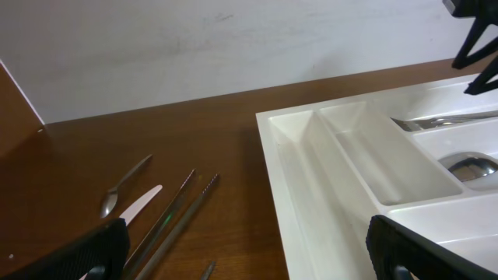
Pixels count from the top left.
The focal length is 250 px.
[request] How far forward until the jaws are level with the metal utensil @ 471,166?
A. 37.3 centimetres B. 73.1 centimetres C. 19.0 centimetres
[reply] C
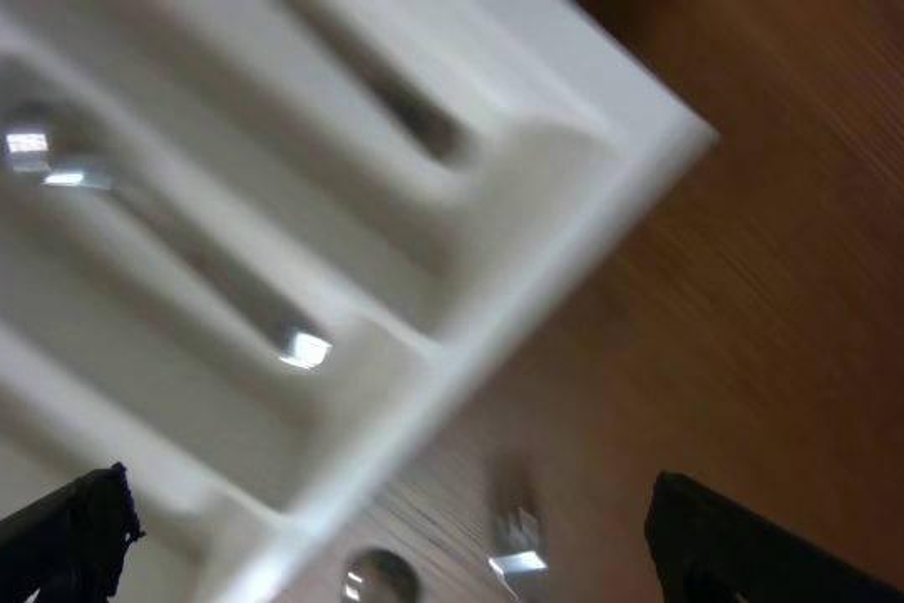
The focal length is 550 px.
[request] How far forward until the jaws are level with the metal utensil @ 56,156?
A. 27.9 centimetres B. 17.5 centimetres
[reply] B
